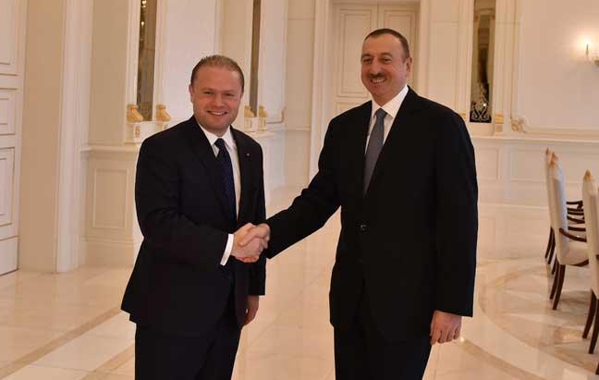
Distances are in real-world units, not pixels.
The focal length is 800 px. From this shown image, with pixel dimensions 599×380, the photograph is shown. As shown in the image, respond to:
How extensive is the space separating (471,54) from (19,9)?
7089 mm

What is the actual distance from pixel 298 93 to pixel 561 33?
388 centimetres

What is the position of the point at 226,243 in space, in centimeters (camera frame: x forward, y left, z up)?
(227, 21, -15)

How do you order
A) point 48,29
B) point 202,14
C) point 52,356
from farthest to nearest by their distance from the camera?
point 202,14
point 48,29
point 52,356

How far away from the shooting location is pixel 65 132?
6.15 metres

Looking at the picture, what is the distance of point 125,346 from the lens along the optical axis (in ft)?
14.7

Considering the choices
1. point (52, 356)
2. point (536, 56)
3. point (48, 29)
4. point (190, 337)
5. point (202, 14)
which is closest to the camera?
point (190, 337)

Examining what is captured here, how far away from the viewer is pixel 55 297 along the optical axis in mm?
5531

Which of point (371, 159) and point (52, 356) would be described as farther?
point (52, 356)

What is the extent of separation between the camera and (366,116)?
2542 millimetres

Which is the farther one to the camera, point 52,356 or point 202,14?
point 202,14

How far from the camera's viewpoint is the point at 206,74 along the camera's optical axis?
2.30m

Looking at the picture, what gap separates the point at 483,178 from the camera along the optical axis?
11465mm

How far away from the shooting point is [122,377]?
3956 mm

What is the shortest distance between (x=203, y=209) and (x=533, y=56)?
984 cm

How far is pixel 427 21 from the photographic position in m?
11.5

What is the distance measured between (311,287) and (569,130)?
256 inches

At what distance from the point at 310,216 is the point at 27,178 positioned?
13.4ft

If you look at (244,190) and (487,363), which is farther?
(487,363)

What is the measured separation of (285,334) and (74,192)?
2.42 metres

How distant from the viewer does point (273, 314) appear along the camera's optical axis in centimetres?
528

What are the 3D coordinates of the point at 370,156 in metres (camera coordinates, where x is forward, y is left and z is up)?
(2.48, -0.22, 0.10)

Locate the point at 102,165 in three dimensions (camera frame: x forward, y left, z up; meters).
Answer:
(6.51, 1.61, 0.20)
